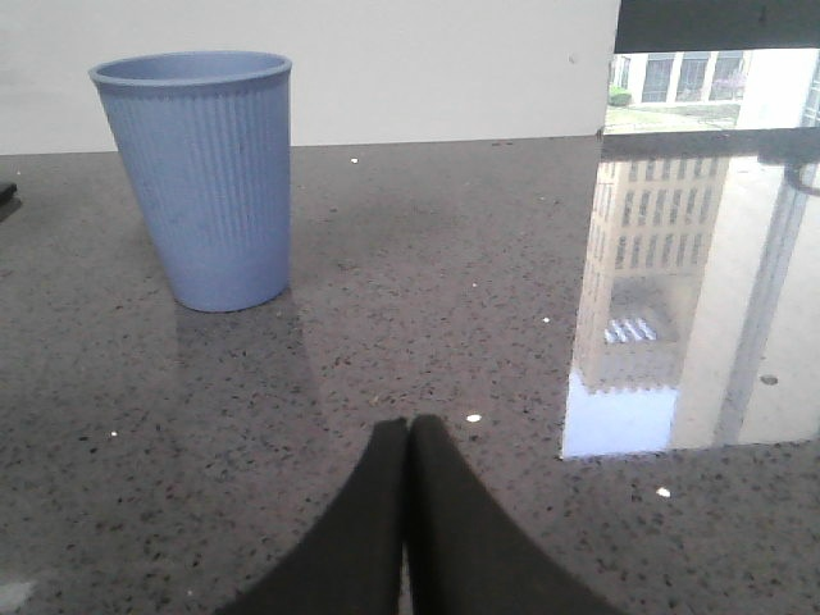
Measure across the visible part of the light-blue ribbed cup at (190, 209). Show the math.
Actual size: about 12.1 cm
Endpoints: (190, 53), (190, 306)
Size in the image = 306 - 53 = 253 px
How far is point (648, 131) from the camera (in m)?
0.574
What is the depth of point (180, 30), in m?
0.512
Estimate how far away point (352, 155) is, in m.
0.525
